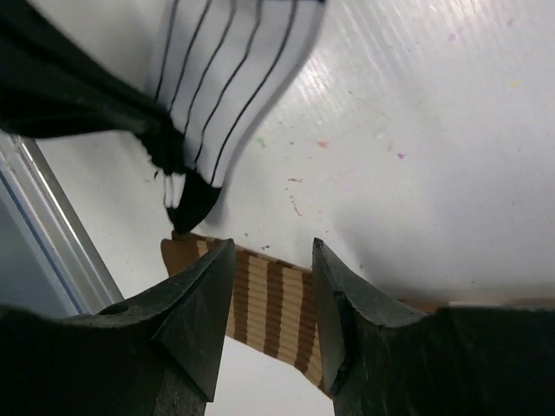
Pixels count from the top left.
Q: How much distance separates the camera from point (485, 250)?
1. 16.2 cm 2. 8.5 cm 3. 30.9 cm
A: 1.
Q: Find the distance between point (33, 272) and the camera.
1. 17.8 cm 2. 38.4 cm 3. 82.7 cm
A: 2.
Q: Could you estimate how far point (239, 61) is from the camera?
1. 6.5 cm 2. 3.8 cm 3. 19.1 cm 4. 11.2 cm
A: 3.
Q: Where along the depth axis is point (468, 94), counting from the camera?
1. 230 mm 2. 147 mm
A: 2.
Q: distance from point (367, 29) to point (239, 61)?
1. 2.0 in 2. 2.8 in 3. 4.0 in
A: 2.
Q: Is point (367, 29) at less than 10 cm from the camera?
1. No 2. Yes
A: 1.
